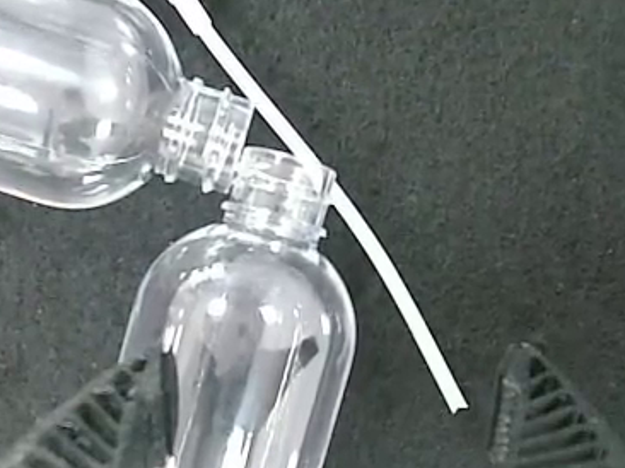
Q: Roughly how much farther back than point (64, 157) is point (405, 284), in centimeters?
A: That's about 3.6 cm.
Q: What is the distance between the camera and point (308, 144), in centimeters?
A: Close to 17.4 cm.
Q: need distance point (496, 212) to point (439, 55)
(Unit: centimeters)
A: Just about 3.8 cm.
